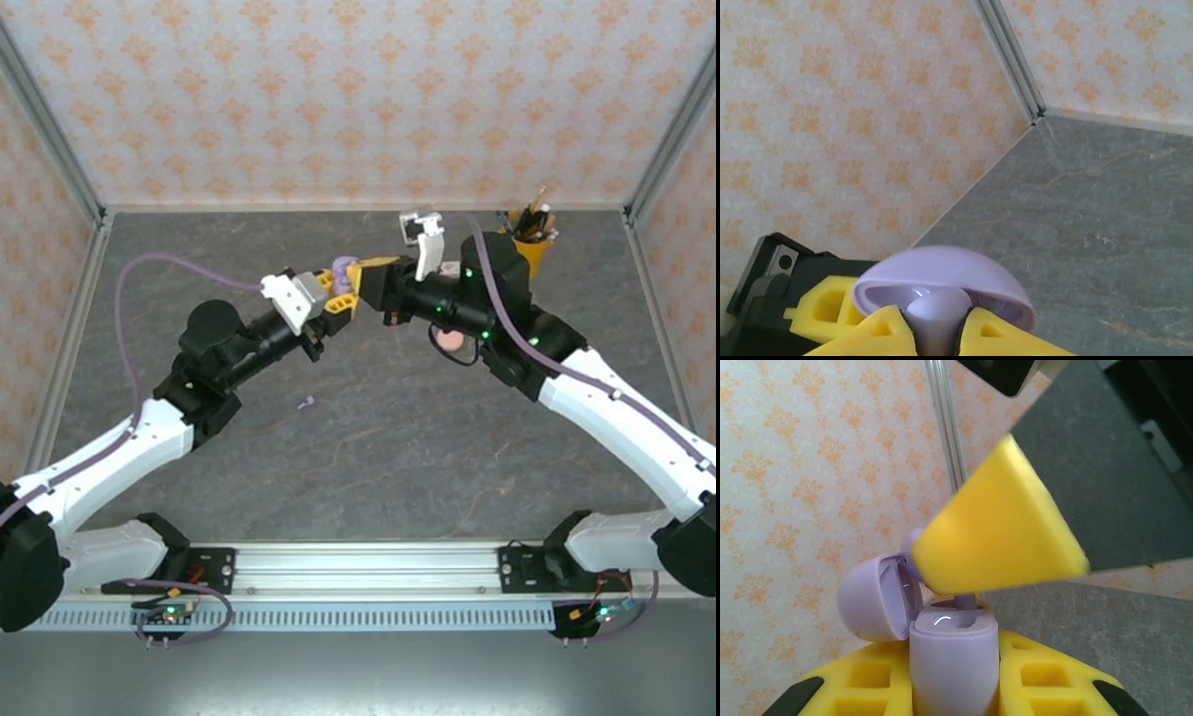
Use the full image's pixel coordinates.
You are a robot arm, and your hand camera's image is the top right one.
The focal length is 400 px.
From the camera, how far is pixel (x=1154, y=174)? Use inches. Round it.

23 in

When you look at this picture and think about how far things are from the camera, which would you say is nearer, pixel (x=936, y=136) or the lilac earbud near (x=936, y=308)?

The lilac earbud near (x=936, y=308)

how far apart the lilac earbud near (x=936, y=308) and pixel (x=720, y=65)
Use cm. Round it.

61 cm

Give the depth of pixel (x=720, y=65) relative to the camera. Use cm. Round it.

55 cm

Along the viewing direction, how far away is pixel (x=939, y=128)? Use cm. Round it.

78 cm

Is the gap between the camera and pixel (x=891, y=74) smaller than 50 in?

Yep

